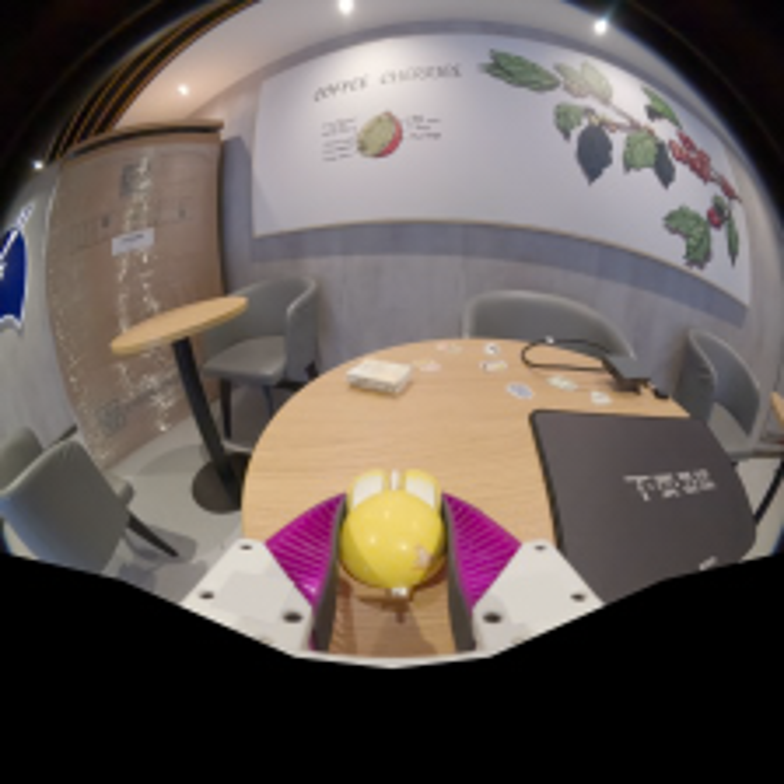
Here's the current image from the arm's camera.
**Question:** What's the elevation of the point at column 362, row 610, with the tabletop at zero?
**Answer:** 0.0 cm

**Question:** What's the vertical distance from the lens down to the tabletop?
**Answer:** 17.2 cm

